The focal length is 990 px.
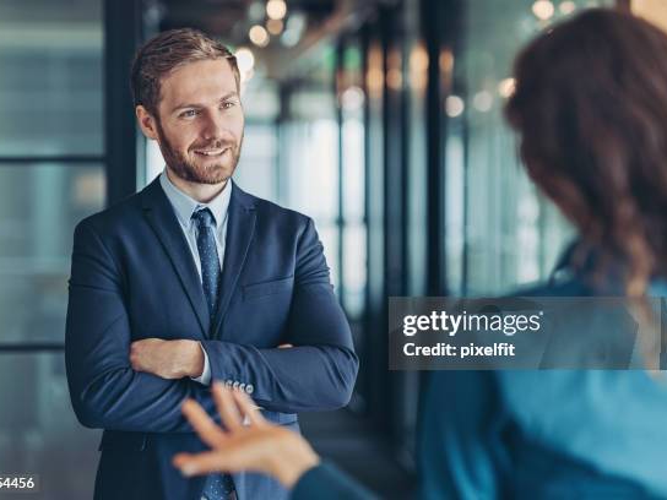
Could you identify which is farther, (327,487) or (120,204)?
(120,204)

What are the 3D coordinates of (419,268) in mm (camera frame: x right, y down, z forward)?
(461, 101, 5307)

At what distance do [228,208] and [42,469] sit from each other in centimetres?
128

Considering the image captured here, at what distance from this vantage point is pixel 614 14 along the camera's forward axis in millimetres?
1080

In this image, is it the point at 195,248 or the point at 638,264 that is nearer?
the point at 638,264

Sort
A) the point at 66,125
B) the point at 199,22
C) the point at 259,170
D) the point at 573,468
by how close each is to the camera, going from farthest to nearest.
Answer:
the point at 259,170 > the point at 199,22 > the point at 66,125 > the point at 573,468

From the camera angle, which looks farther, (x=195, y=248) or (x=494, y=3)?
(x=494, y=3)

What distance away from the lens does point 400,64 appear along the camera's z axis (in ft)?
19.5

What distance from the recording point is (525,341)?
3.38ft

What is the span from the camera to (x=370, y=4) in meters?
6.36

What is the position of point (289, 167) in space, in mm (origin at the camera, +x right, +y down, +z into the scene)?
(-519, -987, 11838)

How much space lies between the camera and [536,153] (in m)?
1.05

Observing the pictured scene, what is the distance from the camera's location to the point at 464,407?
1021 mm

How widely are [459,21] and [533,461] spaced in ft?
12.2

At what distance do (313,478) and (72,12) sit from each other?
80.1 inches

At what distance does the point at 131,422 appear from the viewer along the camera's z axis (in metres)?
1.73

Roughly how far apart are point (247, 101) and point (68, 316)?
35.0 feet

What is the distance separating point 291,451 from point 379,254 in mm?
5609

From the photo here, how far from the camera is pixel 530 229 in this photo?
3.35 meters

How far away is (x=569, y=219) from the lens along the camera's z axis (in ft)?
3.57

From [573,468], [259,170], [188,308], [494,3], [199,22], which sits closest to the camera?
[573,468]

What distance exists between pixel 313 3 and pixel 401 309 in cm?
557

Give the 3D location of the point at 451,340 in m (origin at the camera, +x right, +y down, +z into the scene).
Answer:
(0.24, 0.18, 2.01)
